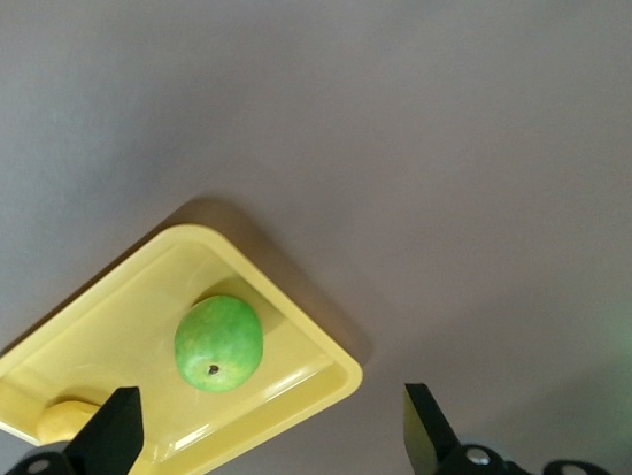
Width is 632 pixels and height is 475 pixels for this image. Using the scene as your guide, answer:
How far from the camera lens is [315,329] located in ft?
1.345

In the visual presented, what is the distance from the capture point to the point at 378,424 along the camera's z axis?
55.5 cm

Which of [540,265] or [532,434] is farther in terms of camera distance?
[532,434]

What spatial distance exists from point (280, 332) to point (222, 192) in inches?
6.55

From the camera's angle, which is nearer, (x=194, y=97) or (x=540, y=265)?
(x=194, y=97)

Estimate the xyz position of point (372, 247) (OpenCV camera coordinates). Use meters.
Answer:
(0.051, 0.009, 0.406)

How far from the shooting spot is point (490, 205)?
39.4 cm

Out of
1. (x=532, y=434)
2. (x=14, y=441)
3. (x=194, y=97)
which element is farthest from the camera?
(x=532, y=434)

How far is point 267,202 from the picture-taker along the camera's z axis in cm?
37.1

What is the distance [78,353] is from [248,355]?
192 millimetres

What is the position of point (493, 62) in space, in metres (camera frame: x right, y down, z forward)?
(0.130, -0.128, 0.327)

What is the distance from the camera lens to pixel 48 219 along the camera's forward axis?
0.359 meters

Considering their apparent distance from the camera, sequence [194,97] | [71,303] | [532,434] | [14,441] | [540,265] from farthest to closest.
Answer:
1. [532,434]
2. [14,441]
3. [540,265]
4. [71,303]
5. [194,97]

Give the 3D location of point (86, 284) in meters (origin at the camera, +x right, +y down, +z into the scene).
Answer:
(-0.209, 0.043, 0.397)

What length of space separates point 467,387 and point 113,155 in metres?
0.454

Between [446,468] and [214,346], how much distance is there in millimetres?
289

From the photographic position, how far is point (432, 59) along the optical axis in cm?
32.1

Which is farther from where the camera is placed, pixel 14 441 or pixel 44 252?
pixel 14 441

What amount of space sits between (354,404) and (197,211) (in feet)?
1.008

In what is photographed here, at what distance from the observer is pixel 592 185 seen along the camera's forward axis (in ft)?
1.290

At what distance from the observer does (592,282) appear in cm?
45.6

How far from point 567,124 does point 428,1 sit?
155 millimetres

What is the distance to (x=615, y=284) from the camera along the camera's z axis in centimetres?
46.0
